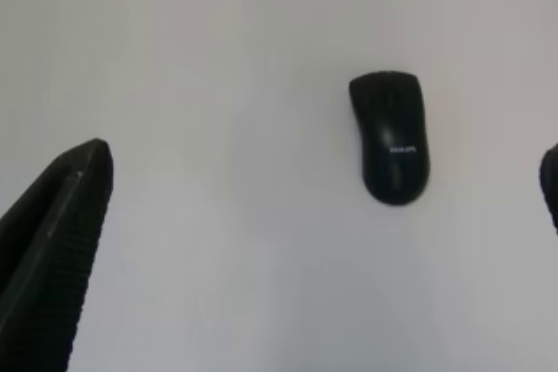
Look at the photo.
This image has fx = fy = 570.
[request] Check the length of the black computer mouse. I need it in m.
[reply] 0.110 meters end to end.
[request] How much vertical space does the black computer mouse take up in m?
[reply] I'd say 0.034 meters.
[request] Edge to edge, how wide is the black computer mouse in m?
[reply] 0.050 meters
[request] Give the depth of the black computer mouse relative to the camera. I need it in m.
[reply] Looks like 0.458 meters.
